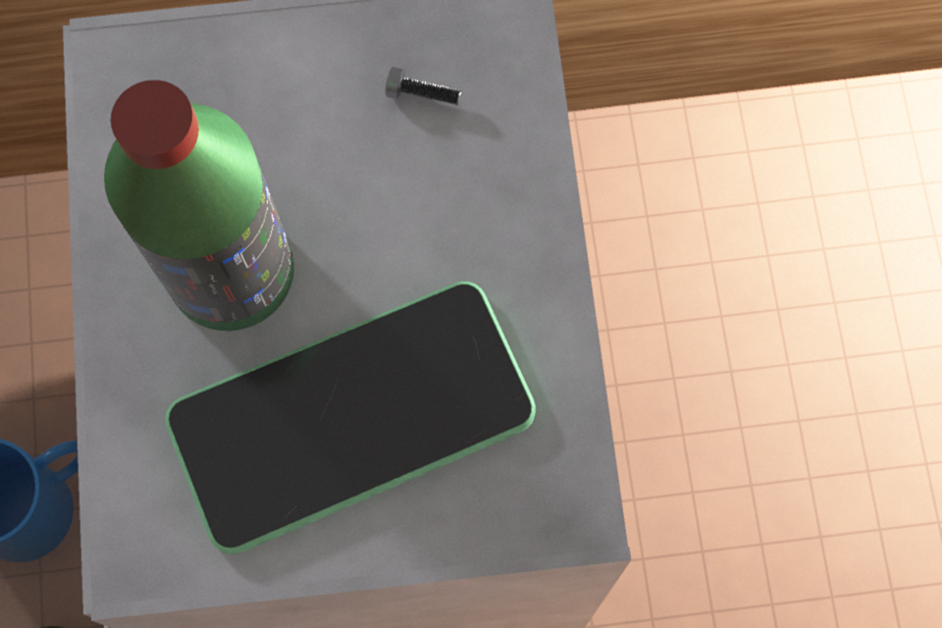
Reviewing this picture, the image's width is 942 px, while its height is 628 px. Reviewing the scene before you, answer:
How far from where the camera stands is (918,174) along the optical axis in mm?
1364

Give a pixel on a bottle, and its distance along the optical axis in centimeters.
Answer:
(197, 207), 58.3 centimeters

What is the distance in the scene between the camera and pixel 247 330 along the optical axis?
2.337 ft

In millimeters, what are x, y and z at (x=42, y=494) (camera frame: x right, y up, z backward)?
(-338, -142, -1196)

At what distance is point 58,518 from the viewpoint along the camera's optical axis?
4.083ft

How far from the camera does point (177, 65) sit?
0.75 meters

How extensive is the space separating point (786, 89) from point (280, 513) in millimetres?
856

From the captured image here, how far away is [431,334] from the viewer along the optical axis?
27.65 inches

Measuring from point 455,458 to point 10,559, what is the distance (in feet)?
2.28

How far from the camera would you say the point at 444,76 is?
0.75m

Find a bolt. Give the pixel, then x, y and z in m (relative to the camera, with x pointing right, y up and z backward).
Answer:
[418, 88], at (-0.025, 0.109, -0.735)

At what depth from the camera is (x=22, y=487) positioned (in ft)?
4.22

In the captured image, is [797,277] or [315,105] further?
[797,277]

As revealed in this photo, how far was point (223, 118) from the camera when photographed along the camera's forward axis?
23.71 inches

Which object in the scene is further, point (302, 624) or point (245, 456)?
point (302, 624)

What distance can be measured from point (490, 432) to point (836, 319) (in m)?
0.71

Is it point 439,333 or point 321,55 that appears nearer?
point 439,333

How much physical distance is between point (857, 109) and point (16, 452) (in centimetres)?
79.7

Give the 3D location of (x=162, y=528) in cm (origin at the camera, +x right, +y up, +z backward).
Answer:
(-14.0, -9.7, -68.6)
